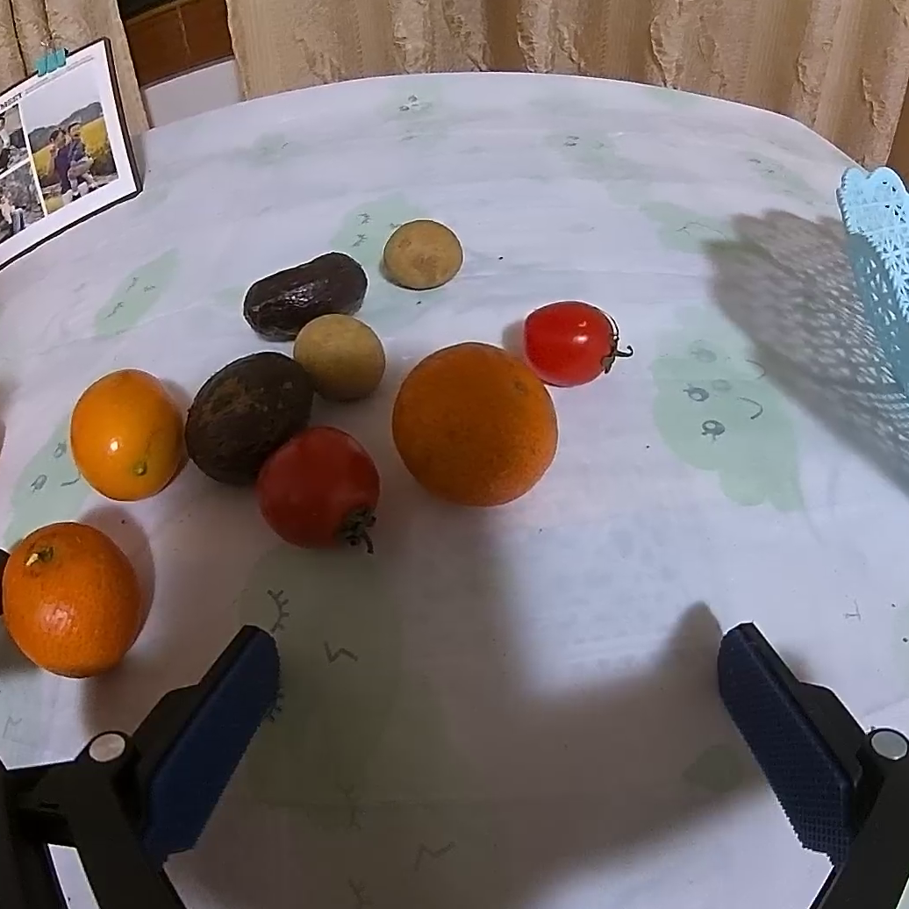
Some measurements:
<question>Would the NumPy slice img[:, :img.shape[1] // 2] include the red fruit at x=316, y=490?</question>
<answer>yes</answer>
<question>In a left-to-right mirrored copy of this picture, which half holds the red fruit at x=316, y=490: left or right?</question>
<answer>right</answer>
